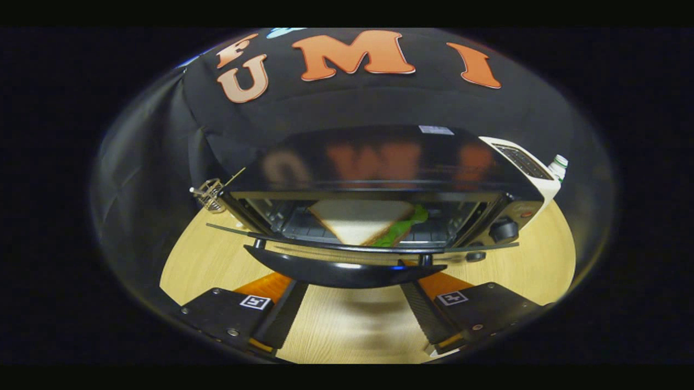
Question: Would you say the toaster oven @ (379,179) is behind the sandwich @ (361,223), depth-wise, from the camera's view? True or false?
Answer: False

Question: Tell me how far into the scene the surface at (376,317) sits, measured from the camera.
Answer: Roughly 0.206 m

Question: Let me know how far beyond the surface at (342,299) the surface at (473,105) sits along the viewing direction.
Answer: Roughly 0.204 m

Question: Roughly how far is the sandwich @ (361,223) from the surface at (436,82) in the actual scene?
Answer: Roughly 0.589 m

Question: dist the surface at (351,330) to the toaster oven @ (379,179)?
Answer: Roughly 0.250 m

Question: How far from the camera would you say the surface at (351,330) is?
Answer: Roughly 0.193 m

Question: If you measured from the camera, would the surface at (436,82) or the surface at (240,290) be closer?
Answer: The surface at (240,290)

